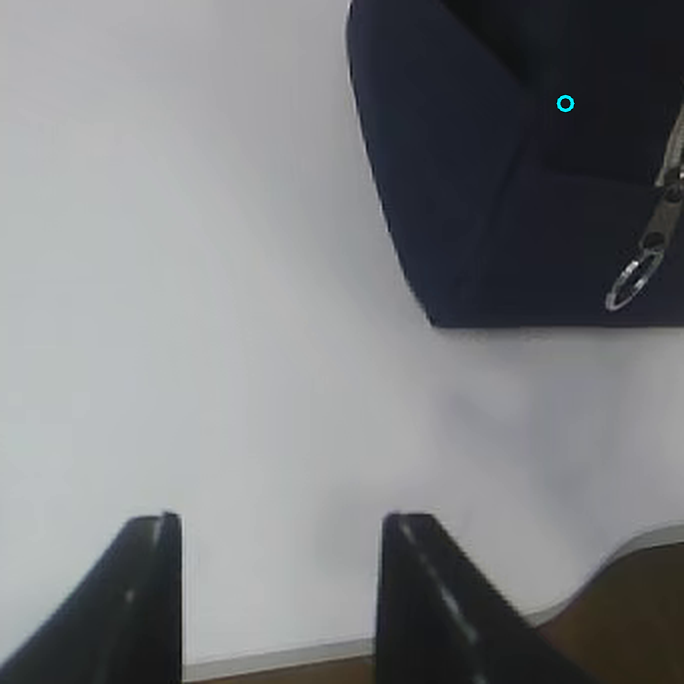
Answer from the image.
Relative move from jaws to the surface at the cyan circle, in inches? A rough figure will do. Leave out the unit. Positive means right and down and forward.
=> [4, -1, 9]
